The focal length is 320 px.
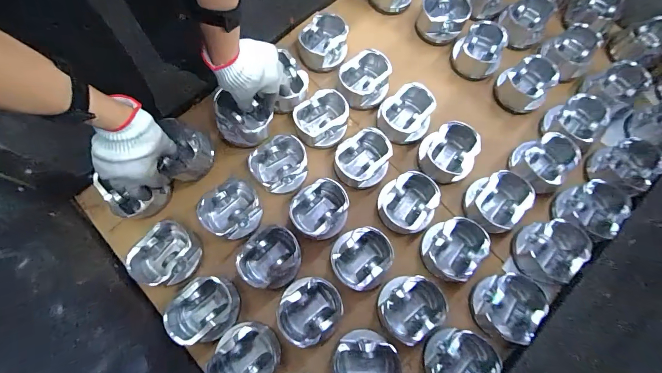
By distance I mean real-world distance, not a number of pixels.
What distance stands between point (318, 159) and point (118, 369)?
0.440 m

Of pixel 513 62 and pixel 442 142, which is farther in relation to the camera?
pixel 513 62

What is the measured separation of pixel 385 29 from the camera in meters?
0.701

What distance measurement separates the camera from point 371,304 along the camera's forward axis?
1.691 ft

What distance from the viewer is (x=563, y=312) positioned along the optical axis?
0.563m

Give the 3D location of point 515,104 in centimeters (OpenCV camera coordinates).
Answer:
(35.6, -15.8, 61.5)

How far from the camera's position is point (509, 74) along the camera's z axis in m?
0.596

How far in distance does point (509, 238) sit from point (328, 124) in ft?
1.198

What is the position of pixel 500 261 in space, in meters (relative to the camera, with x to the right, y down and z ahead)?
(0.289, 0.126, 0.543)

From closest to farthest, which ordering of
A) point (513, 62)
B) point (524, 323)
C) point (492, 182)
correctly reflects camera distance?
point (524, 323)
point (492, 182)
point (513, 62)

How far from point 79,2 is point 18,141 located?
8.40 inches

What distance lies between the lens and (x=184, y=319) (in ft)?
1.591

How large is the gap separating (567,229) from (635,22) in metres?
0.459

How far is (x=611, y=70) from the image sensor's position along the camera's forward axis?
0.612m

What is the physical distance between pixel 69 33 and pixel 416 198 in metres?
0.582

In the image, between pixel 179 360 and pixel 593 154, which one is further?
pixel 593 154

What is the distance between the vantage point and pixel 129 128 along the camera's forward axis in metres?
0.399

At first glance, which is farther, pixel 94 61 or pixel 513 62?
pixel 513 62

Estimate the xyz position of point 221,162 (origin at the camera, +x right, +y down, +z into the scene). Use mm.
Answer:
(-201, -43, 586)

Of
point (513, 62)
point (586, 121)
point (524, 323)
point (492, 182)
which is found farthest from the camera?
point (513, 62)

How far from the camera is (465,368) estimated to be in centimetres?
46.0

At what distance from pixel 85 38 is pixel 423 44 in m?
0.607

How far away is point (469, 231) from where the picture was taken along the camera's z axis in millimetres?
536
